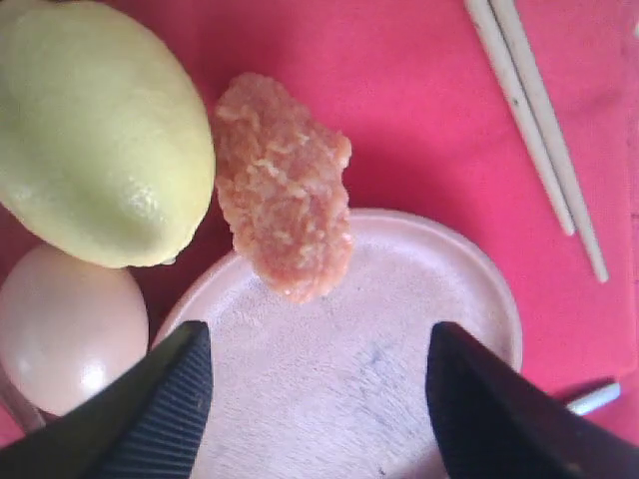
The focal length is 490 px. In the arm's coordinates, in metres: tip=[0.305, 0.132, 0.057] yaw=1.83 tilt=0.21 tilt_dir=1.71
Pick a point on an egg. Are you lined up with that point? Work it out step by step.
Egg: pixel (74, 323)
Where the gripper would land: (306, 311)
Offset right in the picture ~ -0.063 m
Offset up in the picture ~ -0.003 m
Picture right, in the arm's axes = (cos(yaw), sin(yaw)) = (cos(1.83), sin(1.83)) = (-0.256, 0.967)
Picture up, in the arm's axes = (-sin(yaw), cos(yaw)) = (-0.967, -0.256)
Move = offset right * picture right + offset up * picture up = -0.063 * (-0.256, 0.967) + (-0.003) * (-0.967, -0.256) = (0.019, -0.060) m
Goal = tip + move = (0.305, 0.132) + (0.019, -0.060) = (0.324, 0.072) m
Distance to move = sqrt(0.019**2 + (-0.060)**2) = 0.063 m
Lined up (within 0.02 m)? 0.063 >= 0.02, so no
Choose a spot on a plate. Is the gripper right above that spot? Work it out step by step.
Plate: pixel (320, 398)
Where the gripper would land: (306, 311)
Offset right in the picture ~ 0.016 m
Offset up in the picture ~ -0.066 m
Picture right, in the arm's axes = (cos(yaw), sin(yaw)) = (cos(1.83), sin(1.83)) = (-0.256, 0.967)
Picture up, in the arm's axes = (-sin(yaw), cos(yaw)) = (-0.967, -0.256)
Move = offset right * picture right + offset up * picture up = 0.016 * (-0.256, 0.967) + (-0.066) * (-0.967, -0.256) = (0.060, 0.032) m
Goal = tip + move = (0.305, 0.132) + (0.060, 0.032) = (0.365, 0.164) m
Distance to move = sqrt(0.060**2 + 0.032**2) = 0.068 m
Lined up (within 0.02 m)? 0.068 >= 0.02, so no
